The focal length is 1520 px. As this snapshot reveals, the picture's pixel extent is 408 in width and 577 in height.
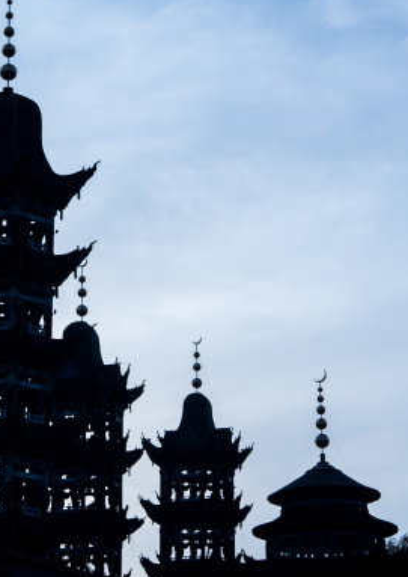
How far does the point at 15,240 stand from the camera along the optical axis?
224 ft

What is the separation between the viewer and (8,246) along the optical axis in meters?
68.3

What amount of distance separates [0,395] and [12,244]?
671 centimetres

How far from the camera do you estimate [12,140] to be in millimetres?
71469

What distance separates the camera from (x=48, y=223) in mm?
70470

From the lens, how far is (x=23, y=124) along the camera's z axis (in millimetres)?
72545

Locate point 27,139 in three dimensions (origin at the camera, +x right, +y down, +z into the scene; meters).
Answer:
(-8.36, -7.08, 72.13)

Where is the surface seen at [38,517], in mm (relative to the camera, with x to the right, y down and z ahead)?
(-7057, 9747, 65535)

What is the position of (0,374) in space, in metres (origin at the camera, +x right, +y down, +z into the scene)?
(-8.98, 3.78, 67.70)

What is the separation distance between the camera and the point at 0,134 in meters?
71.8

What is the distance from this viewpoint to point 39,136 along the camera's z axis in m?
73.2

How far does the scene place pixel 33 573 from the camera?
2569 cm

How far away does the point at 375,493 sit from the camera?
7935 cm
